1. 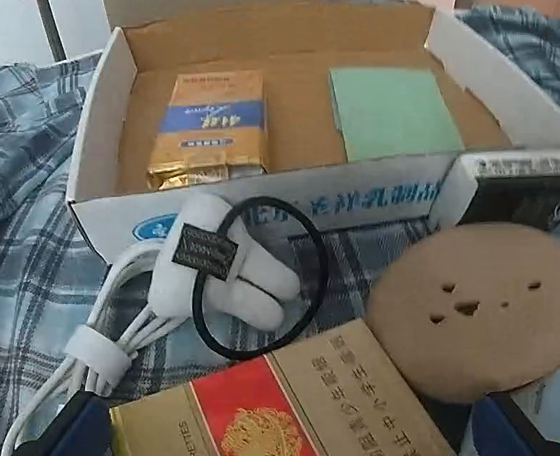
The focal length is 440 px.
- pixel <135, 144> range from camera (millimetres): 241
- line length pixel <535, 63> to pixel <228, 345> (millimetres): 324
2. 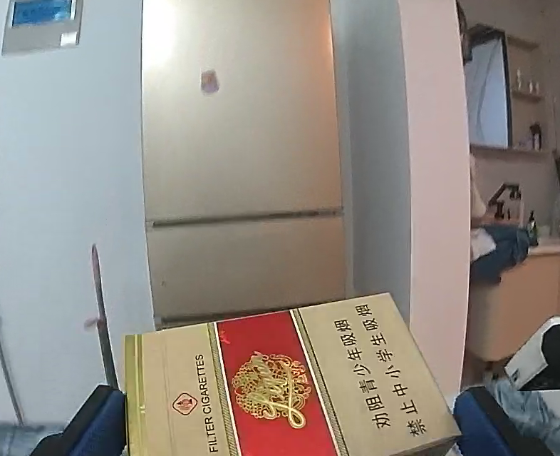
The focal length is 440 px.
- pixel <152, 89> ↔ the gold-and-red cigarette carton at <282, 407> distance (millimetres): 1082
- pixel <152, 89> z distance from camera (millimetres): 1056
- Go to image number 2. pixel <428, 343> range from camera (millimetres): 1379
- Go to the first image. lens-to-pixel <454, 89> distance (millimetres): 284
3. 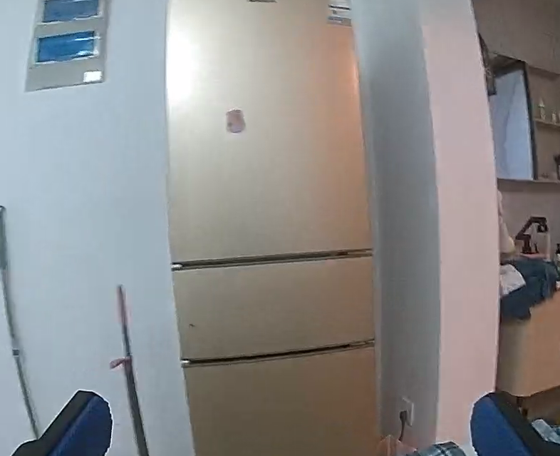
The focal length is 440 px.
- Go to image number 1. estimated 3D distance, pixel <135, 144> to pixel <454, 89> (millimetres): 216
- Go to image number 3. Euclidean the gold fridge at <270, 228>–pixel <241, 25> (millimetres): 568
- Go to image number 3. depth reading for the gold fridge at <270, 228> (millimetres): 1118
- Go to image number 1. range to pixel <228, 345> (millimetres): 158
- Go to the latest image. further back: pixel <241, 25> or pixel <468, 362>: pixel <468, 362>
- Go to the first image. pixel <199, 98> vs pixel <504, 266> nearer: pixel <504, 266>
